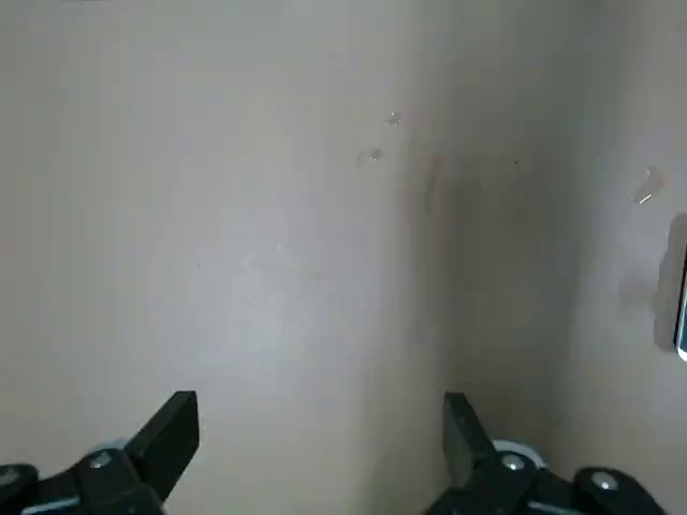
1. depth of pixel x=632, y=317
23.7 in
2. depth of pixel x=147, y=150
22.7 in
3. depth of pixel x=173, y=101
22.2 in
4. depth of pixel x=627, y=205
22.6 in
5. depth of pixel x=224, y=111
22.3 in
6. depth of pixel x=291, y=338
24.3 in
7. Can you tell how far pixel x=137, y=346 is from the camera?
24.6 in
